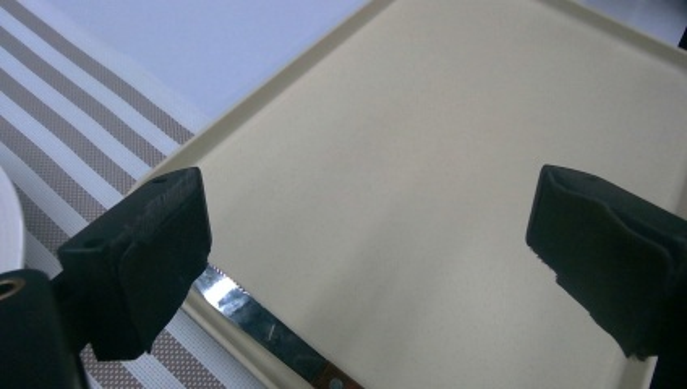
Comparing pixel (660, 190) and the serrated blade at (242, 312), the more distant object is pixel (660, 190).
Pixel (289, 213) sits 21.1 cm from the camera.
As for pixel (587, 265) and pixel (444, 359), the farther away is pixel (444, 359).
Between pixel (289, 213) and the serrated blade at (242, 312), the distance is 6.1 cm.
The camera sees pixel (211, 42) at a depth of 28.0 cm.
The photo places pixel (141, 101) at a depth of 24.7 cm.
